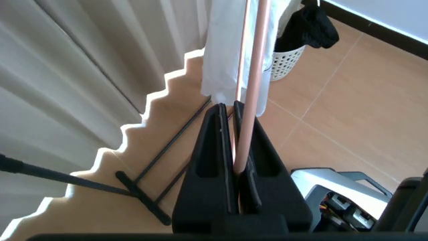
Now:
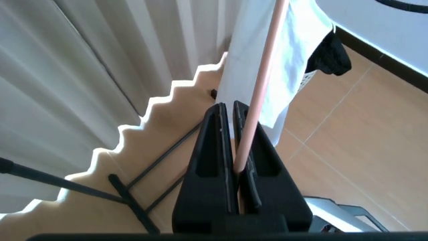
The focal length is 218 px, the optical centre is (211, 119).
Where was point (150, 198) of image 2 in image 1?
[158, 189]
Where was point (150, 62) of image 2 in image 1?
[141, 57]
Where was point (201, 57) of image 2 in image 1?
[187, 48]
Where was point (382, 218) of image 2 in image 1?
[382, 180]
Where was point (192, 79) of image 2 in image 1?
[182, 68]
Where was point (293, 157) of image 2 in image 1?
[292, 134]
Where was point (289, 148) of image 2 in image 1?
[287, 125]
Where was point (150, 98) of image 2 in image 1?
[148, 95]
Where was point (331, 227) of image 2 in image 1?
[334, 194]
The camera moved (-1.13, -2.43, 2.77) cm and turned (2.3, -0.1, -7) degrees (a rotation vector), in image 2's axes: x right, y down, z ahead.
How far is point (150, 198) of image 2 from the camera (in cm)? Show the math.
Match in image 1: (158, 189)
Lens distortion: small
With the camera's turn undone = (158, 189) rotated by (-2.3, 0.1, 7) degrees = (149, 192)
Parallax in y = 192 − 198 = -6 px, too small to triangulate
Depth ≈ 112.5 cm
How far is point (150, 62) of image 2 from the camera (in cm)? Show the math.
Match in image 1: (141, 57)
Lens distortion: small
With the camera's turn undone = (141, 57) rotated by (-2.3, 0.1, 7) degrees = (150, 58)
Parallax in y = 58 − 62 = -4 px, too small to triangulate
Depth ≈ 102.3 cm
